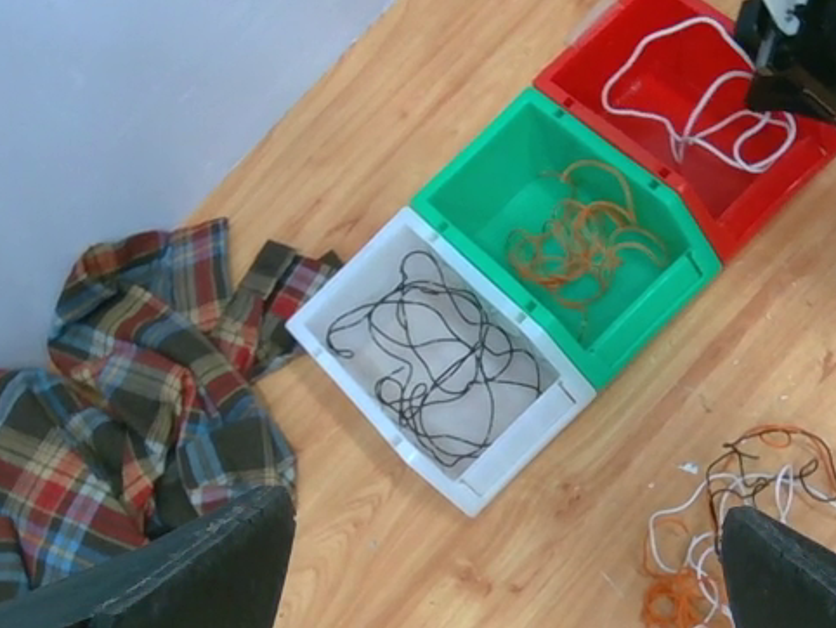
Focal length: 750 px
Would nudging the camera rightward bring the red bin near (731, 196) closer to the middle of the view?
yes
Suppose a half-photo thumbnail must exclude the part of the red bin near (731, 196). Which half, right or left, should it show?
left
